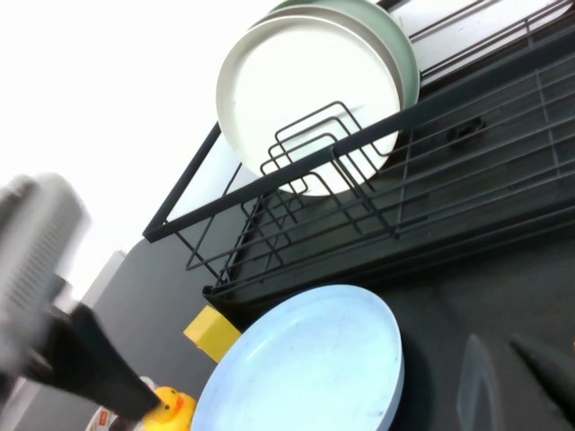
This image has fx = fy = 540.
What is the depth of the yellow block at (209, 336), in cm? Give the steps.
Real size ≈ 3.6 cm
Edges: (199, 348), (225, 319)
Size in pixels = sqrt((225 - 199)^2 + (348 - 319)^2) = 39 px
Distance = focal length * real size / size in pixels = 540 * 3.6 / 39 = 49.8 cm
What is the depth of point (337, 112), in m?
0.546
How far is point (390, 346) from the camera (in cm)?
39.3
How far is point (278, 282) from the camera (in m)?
0.525
